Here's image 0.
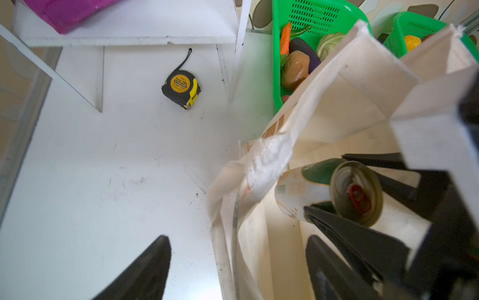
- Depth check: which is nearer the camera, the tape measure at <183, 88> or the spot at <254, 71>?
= tape measure at <183, 88>
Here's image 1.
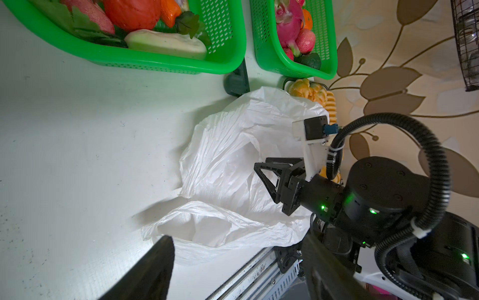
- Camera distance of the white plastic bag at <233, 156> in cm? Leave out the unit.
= 35.7
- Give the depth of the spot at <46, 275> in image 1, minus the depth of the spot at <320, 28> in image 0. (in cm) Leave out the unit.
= -30.2
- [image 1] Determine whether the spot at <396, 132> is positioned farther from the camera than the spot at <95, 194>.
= Yes.
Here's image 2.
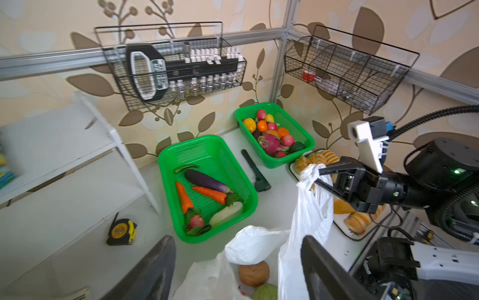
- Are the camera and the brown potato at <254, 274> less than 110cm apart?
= Yes.
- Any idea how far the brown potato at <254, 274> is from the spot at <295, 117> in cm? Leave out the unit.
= 74.7
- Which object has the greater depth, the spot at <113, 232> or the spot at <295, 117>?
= spot at <295, 117>
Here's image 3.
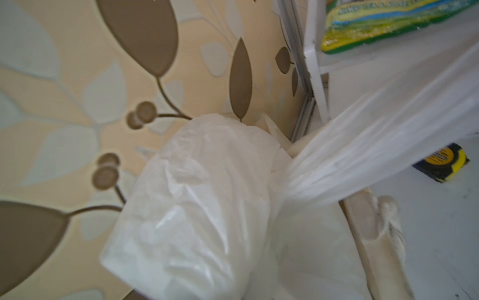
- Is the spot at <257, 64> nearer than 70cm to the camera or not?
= Yes.
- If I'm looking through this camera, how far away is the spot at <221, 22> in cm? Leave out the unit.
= 31.1
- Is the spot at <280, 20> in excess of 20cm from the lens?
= Yes.
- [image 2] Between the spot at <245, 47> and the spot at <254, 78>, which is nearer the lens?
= spot at <245, 47>
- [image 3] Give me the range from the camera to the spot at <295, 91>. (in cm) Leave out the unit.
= 58.0
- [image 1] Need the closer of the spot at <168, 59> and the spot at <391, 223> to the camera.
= spot at <391, 223>
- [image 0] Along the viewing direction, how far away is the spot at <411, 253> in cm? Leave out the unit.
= 9.1
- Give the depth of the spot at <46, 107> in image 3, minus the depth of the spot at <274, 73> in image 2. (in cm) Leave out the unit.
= -74.6
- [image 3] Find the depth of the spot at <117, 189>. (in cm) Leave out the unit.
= 21.9
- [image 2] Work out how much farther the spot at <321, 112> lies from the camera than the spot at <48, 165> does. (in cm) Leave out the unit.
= 51.9
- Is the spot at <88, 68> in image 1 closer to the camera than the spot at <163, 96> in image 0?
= Yes.
